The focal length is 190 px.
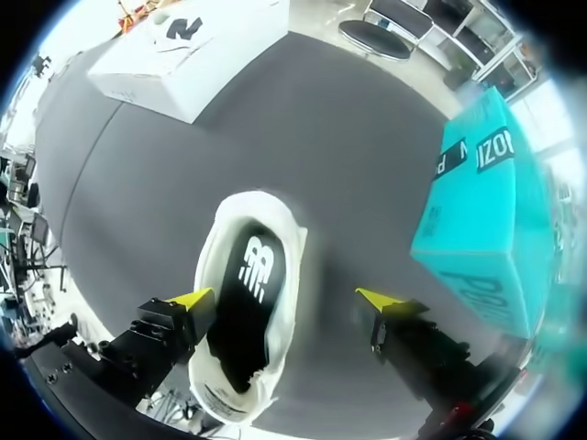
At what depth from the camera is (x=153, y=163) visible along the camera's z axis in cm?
22.7

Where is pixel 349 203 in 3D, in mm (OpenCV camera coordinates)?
(76, -23, 229)

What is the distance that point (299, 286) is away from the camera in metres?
0.219

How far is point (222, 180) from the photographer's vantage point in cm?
22.7

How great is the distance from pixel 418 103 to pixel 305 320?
1.359ft

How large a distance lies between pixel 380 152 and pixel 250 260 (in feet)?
0.722

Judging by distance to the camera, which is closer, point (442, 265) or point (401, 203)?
point (442, 265)

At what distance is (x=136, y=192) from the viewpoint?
0.731 ft

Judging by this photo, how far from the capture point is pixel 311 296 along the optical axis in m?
0.218

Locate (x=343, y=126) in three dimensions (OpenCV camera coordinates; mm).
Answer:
(77, -133, 239)

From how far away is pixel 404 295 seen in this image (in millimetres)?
221

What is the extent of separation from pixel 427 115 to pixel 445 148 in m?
0.079

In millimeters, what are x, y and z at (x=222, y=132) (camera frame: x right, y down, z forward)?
(-89, -122, 233)

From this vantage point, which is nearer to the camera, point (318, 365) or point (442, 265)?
point (442, 265)

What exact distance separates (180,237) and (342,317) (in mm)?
229

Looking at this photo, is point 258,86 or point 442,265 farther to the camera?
point 258,86

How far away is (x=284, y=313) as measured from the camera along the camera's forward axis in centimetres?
13.9

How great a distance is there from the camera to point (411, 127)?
0.244m

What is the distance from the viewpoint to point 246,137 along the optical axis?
0.233 m

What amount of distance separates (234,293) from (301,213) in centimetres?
11.7

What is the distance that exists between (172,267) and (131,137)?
0.241 meters
